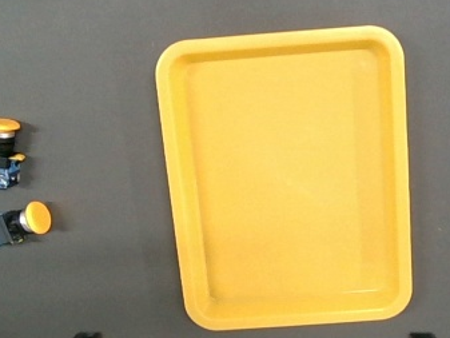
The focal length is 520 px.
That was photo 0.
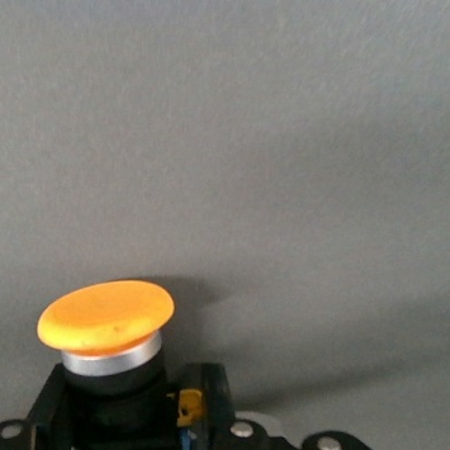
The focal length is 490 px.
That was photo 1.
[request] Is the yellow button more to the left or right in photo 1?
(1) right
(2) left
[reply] 2
